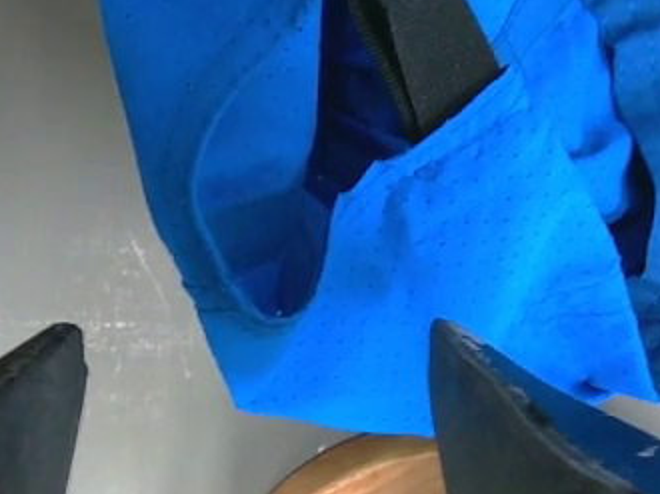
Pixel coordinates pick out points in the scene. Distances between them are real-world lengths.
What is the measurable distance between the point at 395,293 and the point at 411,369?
0.021 m

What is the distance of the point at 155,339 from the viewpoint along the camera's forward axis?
0.922ft

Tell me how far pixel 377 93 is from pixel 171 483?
21.2cm

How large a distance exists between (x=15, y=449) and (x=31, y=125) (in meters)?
0.168

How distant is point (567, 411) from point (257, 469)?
0.742ft

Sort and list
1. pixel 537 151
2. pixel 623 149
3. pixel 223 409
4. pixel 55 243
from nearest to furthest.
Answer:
pixel 537 151, pixel 623 149, pixel 55 243, pixel 223 409

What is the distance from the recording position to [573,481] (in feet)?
0.268

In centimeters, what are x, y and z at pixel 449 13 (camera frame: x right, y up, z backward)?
(2.0, 3.9, -13.4)

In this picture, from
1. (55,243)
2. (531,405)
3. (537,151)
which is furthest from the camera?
(55,243)

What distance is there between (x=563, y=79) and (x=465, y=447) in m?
0.112

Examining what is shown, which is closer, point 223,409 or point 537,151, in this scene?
point 537,151

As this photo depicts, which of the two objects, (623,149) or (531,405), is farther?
(623,149)

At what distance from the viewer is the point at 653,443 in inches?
3.67

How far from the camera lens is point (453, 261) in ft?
0.487

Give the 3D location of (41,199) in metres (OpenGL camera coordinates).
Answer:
(-0.098, 0.016, -0.255)

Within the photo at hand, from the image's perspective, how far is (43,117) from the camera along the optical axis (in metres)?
0.247

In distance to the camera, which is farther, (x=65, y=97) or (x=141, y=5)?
(x=65, y=97)

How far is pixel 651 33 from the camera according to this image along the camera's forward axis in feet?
0.674

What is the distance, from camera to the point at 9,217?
25.4 centimetres

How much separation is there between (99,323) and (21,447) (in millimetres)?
174

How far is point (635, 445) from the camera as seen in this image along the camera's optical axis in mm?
91

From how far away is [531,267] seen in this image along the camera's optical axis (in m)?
0.156

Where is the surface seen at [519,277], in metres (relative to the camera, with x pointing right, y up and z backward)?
(0.036, -0.006, -0.155)
